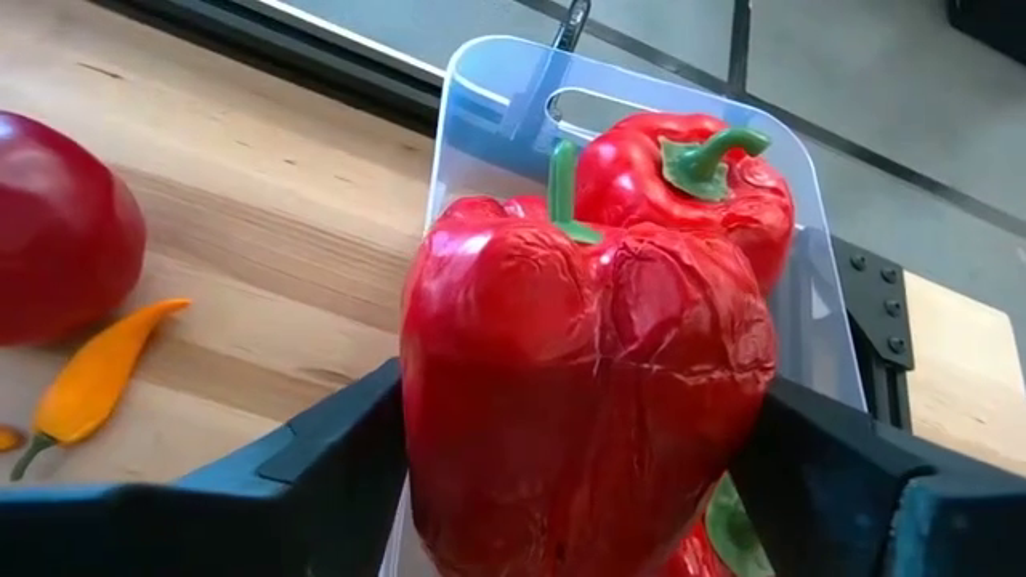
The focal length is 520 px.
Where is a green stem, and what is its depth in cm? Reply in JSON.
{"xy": [44, 441], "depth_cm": 15.5}
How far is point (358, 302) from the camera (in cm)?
20.7
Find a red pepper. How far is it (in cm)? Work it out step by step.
Position in the image: (589, 343)
Opposite edges: (401, 359), (775, 359)
Span in pixels = 775 - 401 = 374 px
True span ≈ 5.8 cm
Depth = focal length * true span / span in pixels = 520 * 5.8 / 374 = 8.1 cm
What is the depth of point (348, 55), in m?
0.24
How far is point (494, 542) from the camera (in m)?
0.08
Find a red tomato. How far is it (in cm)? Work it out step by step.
Position in the image: (72, 226)
Opposite edges: (72, 141), (72, 330)
Span in pixels = 330 - 141 = 189 px
True span ≈ 5.6 cm
Depth = focal length * true span / span in pixels = 520 * 5.6 / 189 = 15.4 cm
